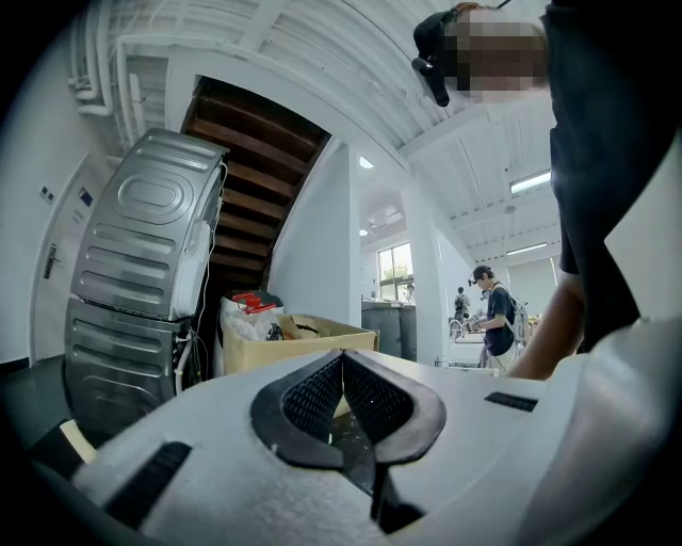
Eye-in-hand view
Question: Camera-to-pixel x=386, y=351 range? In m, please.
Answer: 1.16

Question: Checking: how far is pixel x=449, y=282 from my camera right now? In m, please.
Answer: 4.09

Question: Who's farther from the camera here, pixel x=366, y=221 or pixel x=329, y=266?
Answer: pixel x=366, y=221

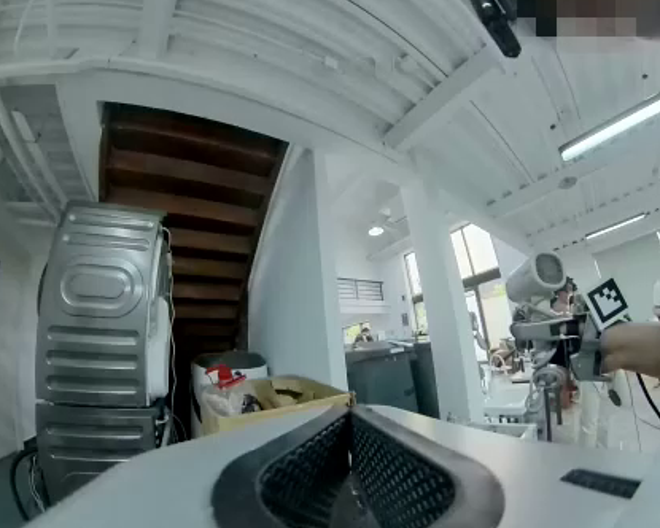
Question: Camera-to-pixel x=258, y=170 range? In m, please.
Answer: 1.85

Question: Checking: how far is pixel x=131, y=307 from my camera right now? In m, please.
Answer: 0.83

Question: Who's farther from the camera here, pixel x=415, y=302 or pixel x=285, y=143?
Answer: pixel x=415, y=302

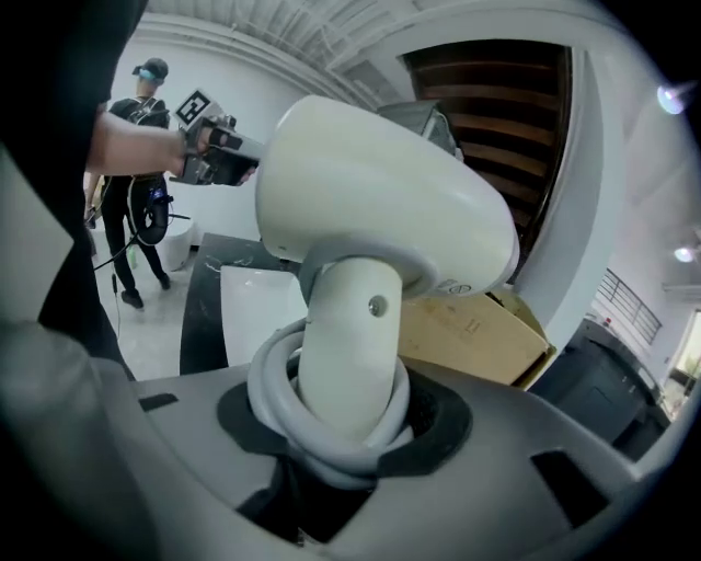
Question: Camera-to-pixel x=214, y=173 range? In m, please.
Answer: 0.22

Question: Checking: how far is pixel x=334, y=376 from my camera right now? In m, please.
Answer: 0.06

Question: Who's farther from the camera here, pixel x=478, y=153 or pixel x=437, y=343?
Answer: pixel x=478, y=153

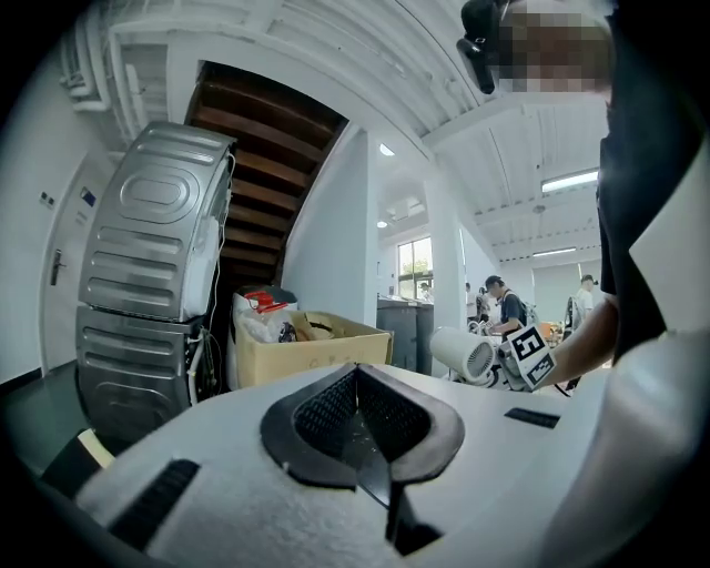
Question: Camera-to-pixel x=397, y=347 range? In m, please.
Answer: 1.18

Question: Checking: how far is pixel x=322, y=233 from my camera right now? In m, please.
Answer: 1.48

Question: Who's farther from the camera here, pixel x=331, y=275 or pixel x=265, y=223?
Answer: pixel x=265, y=223

